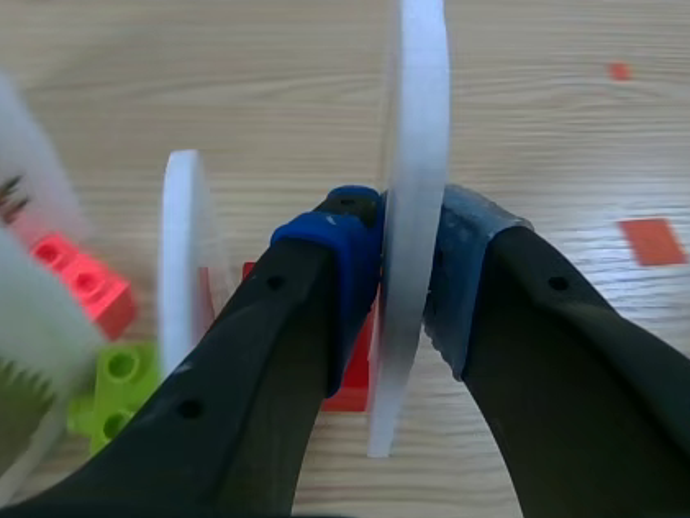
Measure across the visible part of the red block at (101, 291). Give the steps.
Real size: about 3.4 cm
Edges: (50, 234), (130, 323)
Size in pixels = sqrt((130 - 50)^2 + (323 - 234)^2) = 120 px
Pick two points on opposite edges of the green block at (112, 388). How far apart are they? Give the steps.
Real size: about 2.9 cm
Edges: (74, 433), (152, 343)
Size in pixels = sqrt((152 - 74)^2 + (433 - 343)^2) = 119 px
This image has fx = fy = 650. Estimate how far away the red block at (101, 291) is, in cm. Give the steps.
Distance from the camera = focal length * real size / size in pixels = 650 * 3.4 / 120 = 18.4 cm
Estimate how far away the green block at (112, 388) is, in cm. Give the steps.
Distance from the camera = focal length * real size / size in pixels = 650 * 2.9 / 119 = 15.8 cm
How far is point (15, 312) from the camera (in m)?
0.130
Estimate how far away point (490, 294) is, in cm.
12.0
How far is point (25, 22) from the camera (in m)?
0.275
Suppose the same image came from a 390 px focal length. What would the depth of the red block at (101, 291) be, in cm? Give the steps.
Distance from the camera = focal length * real size / size in pixels = 390 * 3.4 / 120 = 11.1 cm
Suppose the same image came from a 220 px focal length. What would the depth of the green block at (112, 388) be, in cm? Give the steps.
Distance from the camera = focal length * real size / size in pixels = 220 * 2.9 / 119 = 5.4 cm
